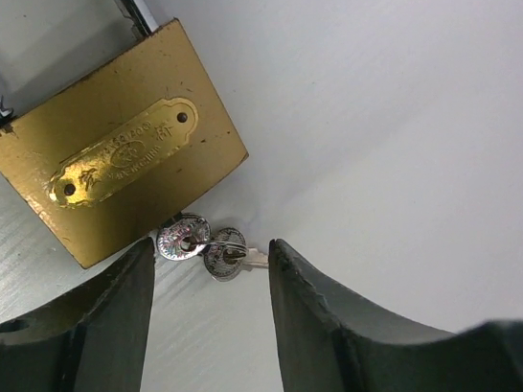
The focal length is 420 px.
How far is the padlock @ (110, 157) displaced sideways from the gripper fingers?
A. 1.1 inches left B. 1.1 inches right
A
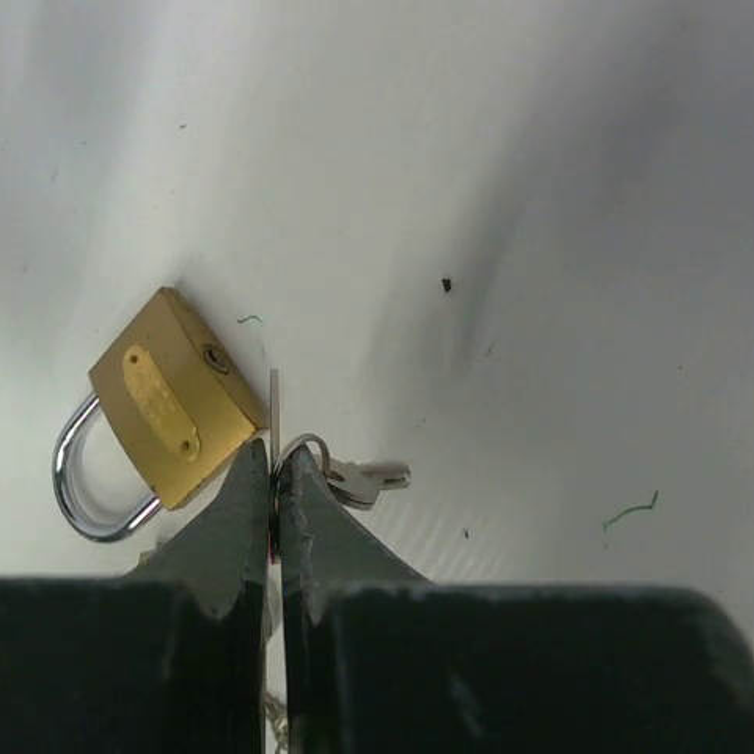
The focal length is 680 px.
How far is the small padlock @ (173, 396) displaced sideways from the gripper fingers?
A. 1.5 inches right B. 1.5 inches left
B
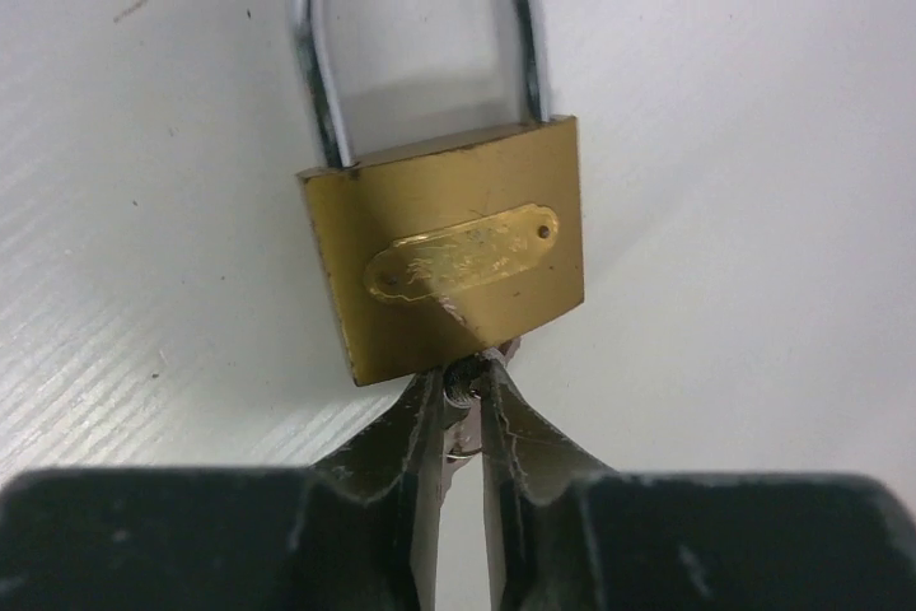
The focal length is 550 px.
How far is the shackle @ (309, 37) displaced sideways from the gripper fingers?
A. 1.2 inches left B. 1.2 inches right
A
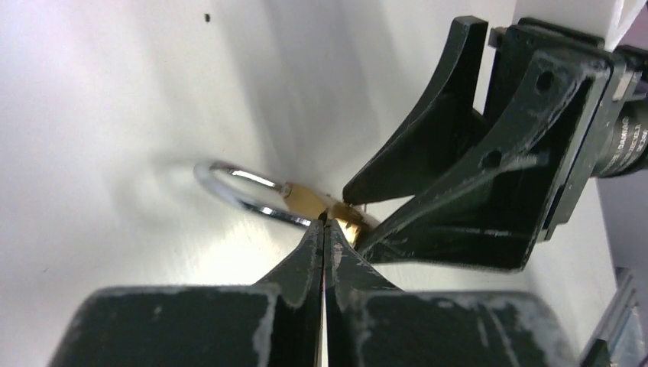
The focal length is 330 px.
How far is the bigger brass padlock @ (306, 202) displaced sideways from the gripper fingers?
0.5 inches left
